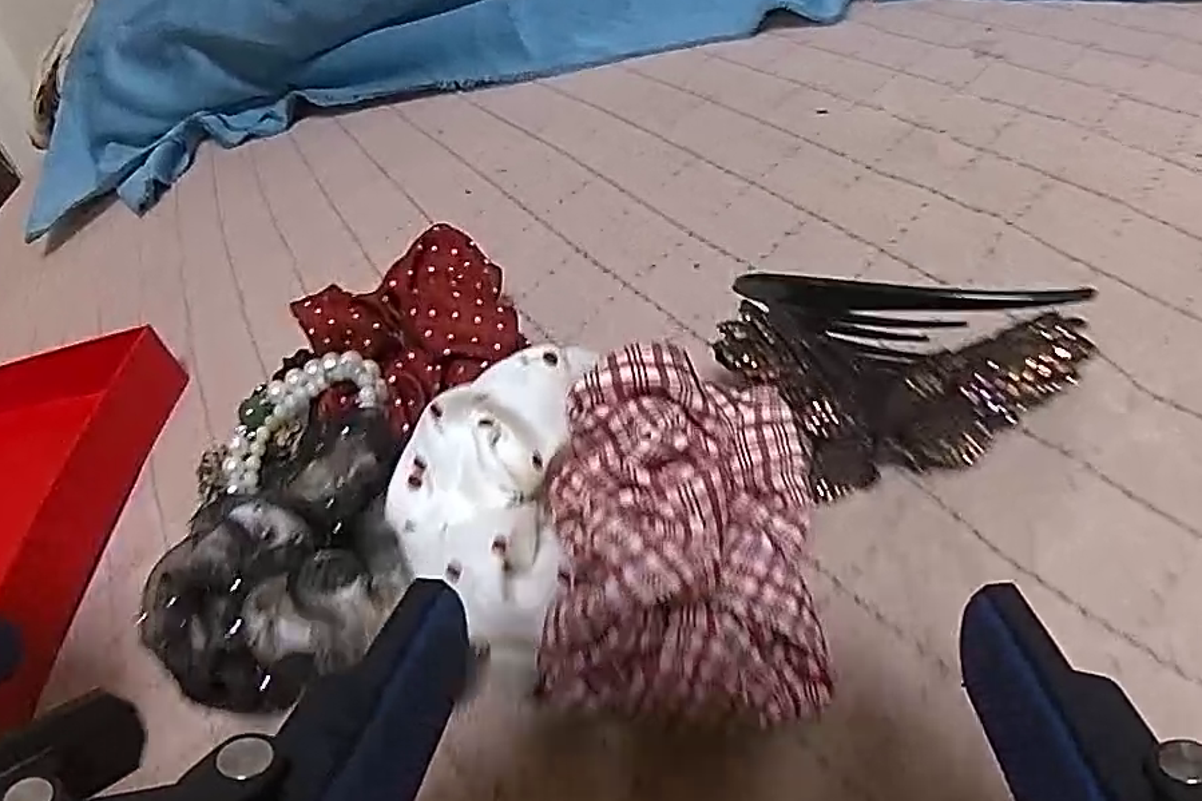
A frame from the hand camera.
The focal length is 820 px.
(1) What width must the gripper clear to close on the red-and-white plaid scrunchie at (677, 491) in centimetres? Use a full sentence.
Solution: The physical width of the red-and-white plaid scrunchie at (677, 491) comes out to 5.5 cm.
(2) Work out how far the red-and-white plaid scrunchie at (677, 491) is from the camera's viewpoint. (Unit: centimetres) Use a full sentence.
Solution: The distance between the lens and the red-and-white plaid scrunchie at (677, 491) is 16.0 cm.
